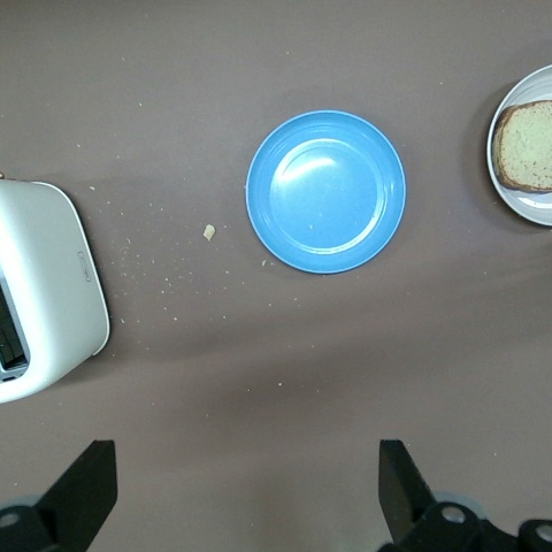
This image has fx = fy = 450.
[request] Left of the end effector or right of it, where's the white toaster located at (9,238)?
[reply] Left.
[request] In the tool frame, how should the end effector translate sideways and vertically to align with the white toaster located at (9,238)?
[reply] Left: 24.2 cm, up: 7.9 cm.
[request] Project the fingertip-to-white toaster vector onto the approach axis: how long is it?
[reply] 26.0 cm.
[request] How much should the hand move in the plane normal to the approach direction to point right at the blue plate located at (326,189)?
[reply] Right: 7.1 cm, up: 14.2 cm.
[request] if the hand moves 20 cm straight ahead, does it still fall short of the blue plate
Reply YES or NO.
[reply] YES.
